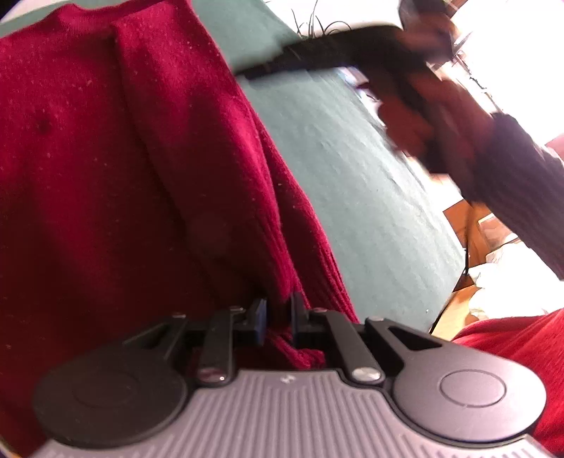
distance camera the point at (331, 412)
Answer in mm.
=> Somewhere near 46 mm.
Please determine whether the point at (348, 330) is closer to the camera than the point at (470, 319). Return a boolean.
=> true
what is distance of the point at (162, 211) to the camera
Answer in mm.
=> Roughly 141 mm from the viewpoint.
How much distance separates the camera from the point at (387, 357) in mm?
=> Its depth is about 70 mm.
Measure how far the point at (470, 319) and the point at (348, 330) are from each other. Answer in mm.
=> About 1142 mm apart.
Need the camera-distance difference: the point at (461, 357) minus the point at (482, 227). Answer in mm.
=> Approximately -1146 mm.
